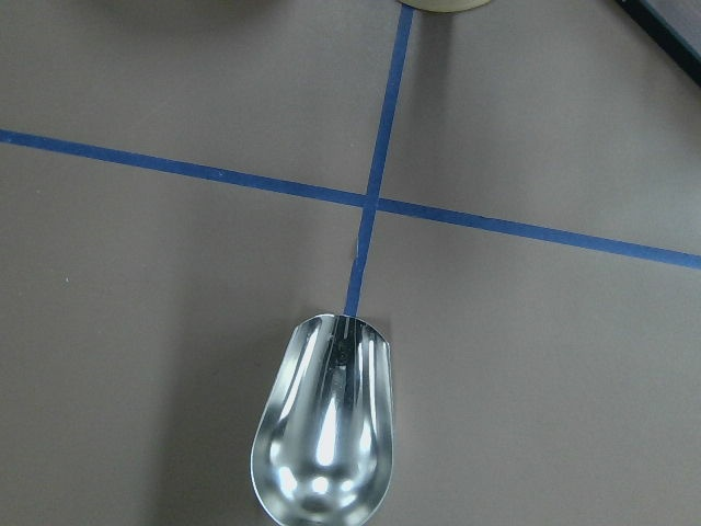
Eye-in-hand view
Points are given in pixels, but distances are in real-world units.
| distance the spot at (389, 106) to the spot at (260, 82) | 10.3 centimeters. |
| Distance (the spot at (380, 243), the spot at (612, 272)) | 18.0 centimeters. |
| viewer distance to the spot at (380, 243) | 39.1 centimeters. |
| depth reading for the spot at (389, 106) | 39.5 centimeters. |
